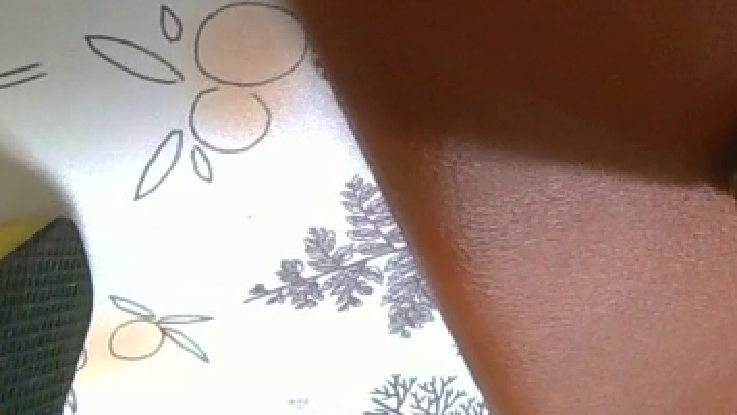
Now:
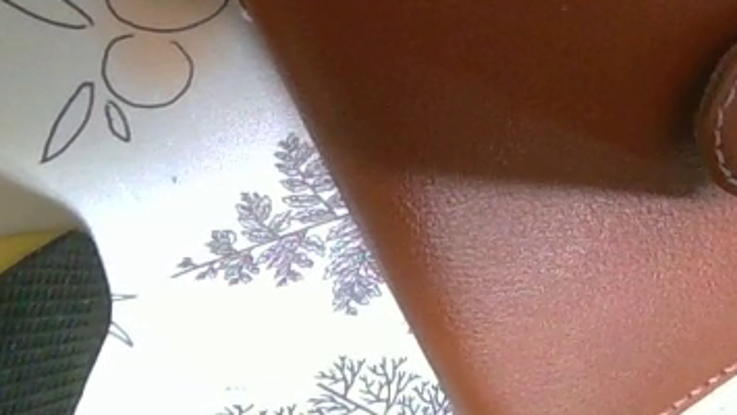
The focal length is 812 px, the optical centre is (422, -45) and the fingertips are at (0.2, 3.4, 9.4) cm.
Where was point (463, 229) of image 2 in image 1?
[514, 271]
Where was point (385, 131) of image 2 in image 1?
[441, 178]
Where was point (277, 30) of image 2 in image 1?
[347, 93]
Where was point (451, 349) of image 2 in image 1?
[496, 373]
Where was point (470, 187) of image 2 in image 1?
[520, 234]
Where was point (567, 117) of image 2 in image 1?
[614, 173]
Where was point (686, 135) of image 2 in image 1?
[724, 192]
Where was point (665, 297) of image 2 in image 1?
[701, 334]
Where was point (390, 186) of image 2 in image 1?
[444, 226]
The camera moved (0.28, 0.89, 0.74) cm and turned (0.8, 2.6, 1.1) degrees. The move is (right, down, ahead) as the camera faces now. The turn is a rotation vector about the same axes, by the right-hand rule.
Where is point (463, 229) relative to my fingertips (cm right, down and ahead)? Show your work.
In image 1: (514, 271)
Lens distortion: small
With the camera's turn undone = (514, 271) rotated by (-0.8, -2.6, -1.1) degrees = (483, 281)
Parallax in y = 281 - 229 = 52 px
Pixels from centre = 281 - (-45) = 326 px
Depth = (focal length * move down - pixels from centre * move ahead) / parallax = (812 * 0.89 - 326 * 0.74) / 52 = (722.68 - 241.24) / 52 = 481.44 / 52 = 9.3 cm
Right of the camera = (x - centre x) * depth / focal length = (463 - 422) * 9.3 / 812 = 0.5 cm
Down from the camera = (y - centre y) * depth / focal length = (229 - (-45)) * 9.3 / 812 = 3.1 cm
Offset = (right, down, depth) - fingertips = (0.5, 3.1, 9.3) - (0.2, 3.4, 9.4) = (0.3, -0.3, -0.1) cm
Between the fingers? yes
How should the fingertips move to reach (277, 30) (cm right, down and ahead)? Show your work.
In image 1: (347, 93)
Lens distortion: small
With the camera's turn undone = (347, 93) rotated by (-0.8, -2.6, -1.1) degrees = (312, 107)
Parallax in y = 107 - 30 = 77 px
Pixels from centre = 107 - (-45) = 152 px
Depth = (focal length * move down - pixels from centre * move ahead) / parallax = (812 * 0.89 - 152 * 0.74) / 77 = (722.68 - 112.48) / 77 = 610.2 / 77 = 7.9 cm
Right of the camera = (x - centre x) * depth / focal length = (277 - 422) * 7.9 / 812 = -1.4 cm
Down from the camera = (y - centre y) * depth / focal length = (30 - (-45)) * 7.9 / 812 = 0.7 cm
Offset = (right, down, depth) - fingertips = (-1.4, 0.7, 7.9) - (0.2, 3.4, 9.4) = (-1.6, -2.7, -1.5) cm
Between the fingers? no
